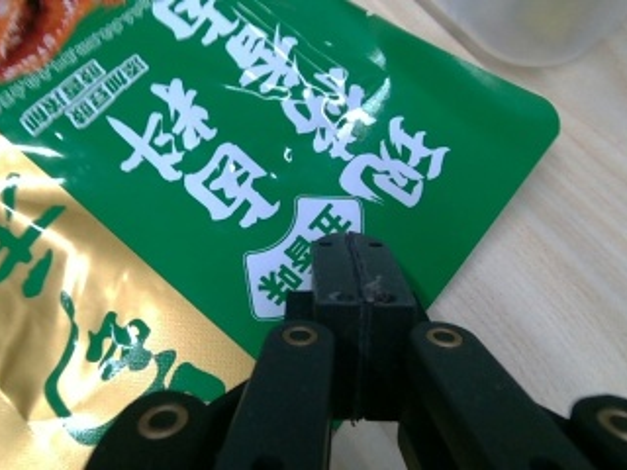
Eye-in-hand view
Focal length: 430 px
The real-world distance between the spot at (473, 65) and the spot at (118, 324) is approximately one hundred twenty-five millimetres.
The estimated depth of the spot at (473, 65) from the camera is one hundred thirty-one millimetres.
From the lens, the spot at (83, 263) is about one hundred seven millimetres away.
Between the spot at (118, 324) and the spot at (304, 79), the greater distance from the camera belongs to the spot at (304, 79).
The spot at (557, 353) has a depth from the camera of one hundred eleven millimetres.
